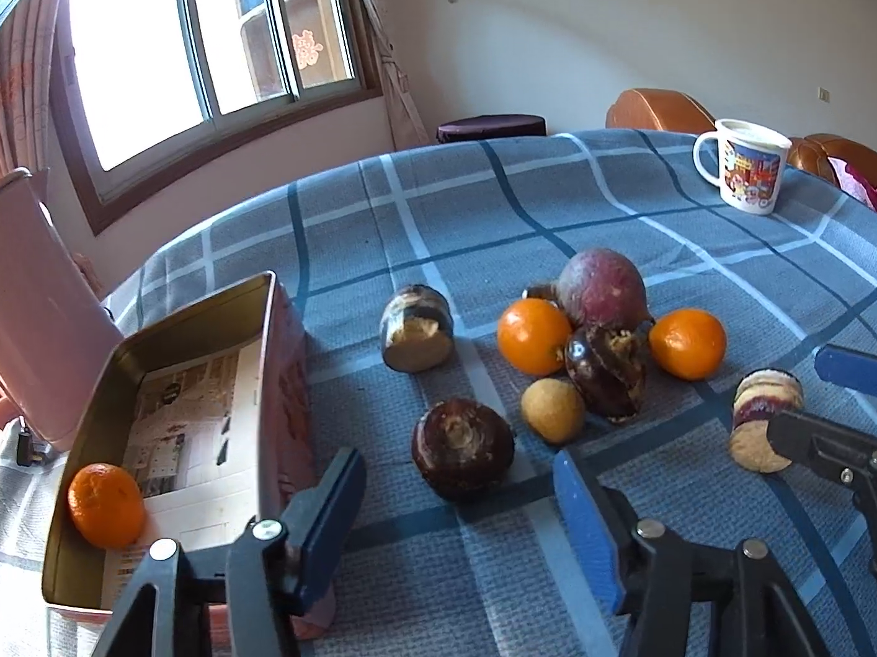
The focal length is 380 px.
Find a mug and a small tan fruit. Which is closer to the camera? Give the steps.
Mug: pixel (753, 154), depth ≈ 26.9 cm
Small tan fruit: pixel (550, 403), depth ≈ 14.7 cm
Depths: 14.7 < 26.9
Closer to the camera: small tan fruit
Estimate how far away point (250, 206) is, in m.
0.339
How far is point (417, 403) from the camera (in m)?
0.187
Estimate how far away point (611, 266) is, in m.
0.169
